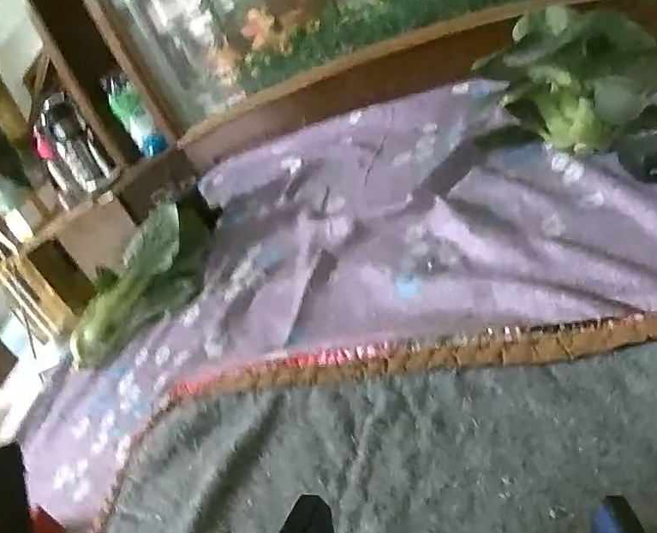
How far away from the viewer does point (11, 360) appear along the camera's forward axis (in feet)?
11.337

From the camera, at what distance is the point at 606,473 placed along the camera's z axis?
17.3 centimetres

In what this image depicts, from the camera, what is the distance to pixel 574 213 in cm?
32.6

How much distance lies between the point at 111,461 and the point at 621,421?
0.353 m

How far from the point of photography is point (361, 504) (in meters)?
0.223

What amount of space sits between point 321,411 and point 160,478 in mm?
122

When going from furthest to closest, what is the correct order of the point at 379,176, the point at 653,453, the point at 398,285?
the point at 379,176, the point at 398,285, the point at 653,453

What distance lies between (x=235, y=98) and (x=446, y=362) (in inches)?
55.79

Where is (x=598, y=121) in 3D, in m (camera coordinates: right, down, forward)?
(0.192, -0.118, 0.349)

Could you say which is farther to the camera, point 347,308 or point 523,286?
point 347,308

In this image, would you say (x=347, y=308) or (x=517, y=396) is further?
(x=347, y=308)

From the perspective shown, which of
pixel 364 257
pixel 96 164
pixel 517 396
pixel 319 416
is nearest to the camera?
pixel 517 396

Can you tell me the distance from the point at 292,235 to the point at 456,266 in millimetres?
206

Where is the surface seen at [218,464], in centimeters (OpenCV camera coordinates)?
(-6.7, 11.0, 28.5)

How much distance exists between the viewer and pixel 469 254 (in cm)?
33.9

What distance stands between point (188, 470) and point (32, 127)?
2171mm

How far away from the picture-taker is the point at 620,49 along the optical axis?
323 mm

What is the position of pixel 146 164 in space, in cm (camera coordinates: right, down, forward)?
(-58.9, -33.9, 160.6)

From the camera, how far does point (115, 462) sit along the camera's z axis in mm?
363

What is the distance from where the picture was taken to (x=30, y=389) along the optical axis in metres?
2.819

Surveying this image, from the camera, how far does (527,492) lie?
0.610 ft

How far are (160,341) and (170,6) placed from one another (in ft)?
4.300

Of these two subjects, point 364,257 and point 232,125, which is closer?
point 364,257
